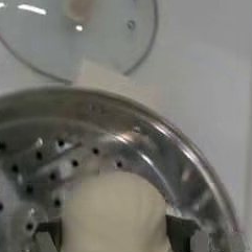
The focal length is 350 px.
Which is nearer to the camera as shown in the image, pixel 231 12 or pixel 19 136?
pixel 19 136

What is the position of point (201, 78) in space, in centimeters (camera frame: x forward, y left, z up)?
(62.4, -13.1, 8.2)

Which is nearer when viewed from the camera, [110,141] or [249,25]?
[110,141]

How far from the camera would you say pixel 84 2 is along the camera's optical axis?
1.673ft

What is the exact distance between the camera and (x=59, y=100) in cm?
27.9

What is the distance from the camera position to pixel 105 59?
54.7 cm

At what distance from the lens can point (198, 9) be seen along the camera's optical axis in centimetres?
66.3

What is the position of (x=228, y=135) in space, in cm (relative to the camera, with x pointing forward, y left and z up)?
(62.1, -17.9, -1.8)

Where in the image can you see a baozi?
(113, 215)

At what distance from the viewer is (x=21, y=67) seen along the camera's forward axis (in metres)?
0.487

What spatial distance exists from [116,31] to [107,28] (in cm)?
1.6

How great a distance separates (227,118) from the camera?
24.76 inches

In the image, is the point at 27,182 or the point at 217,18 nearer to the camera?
the point at 27,182

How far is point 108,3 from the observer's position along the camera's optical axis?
578 mm

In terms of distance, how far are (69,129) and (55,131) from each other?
1.3 cm

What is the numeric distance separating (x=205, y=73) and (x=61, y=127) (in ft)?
1.311

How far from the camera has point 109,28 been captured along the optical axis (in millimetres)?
566

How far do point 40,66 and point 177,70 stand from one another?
0.778ft
